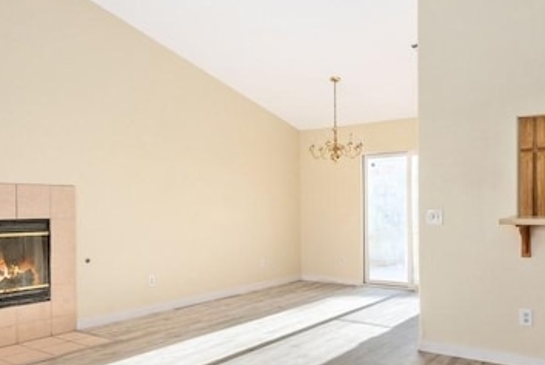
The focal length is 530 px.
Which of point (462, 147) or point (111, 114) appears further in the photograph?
point (111, 114)

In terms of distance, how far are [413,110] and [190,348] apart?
15.7 feet

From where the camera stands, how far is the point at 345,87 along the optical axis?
714 cm

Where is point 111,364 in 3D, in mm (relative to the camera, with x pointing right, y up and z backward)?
(-1289, -1459, -4178)

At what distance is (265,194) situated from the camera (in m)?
8.20

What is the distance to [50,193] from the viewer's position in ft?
17.3

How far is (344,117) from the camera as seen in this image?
8227 mm

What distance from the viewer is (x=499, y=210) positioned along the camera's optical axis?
165 inches

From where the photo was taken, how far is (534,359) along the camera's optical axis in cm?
396

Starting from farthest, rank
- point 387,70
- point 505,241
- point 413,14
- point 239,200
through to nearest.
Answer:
point 239,200, point 387,70, point 413,14, point 505,241

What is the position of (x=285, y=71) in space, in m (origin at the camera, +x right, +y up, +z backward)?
(0.17, 1.41, -6.90)

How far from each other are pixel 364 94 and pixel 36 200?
436cm

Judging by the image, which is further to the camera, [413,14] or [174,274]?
[174,274]

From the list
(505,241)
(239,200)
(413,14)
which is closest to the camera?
(505,241)

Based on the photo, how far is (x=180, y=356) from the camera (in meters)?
4.36

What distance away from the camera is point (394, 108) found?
301 inches

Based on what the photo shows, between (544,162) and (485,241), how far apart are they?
1.06 m

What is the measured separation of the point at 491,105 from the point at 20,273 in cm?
448

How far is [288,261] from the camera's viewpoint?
865 centimetres

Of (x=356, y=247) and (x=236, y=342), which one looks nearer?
(x=236, y=342)

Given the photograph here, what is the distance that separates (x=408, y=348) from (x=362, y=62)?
3384 mm

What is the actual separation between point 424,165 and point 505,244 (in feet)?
3.04

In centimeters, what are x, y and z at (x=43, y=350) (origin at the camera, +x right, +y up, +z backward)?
(-203, -149, -463)
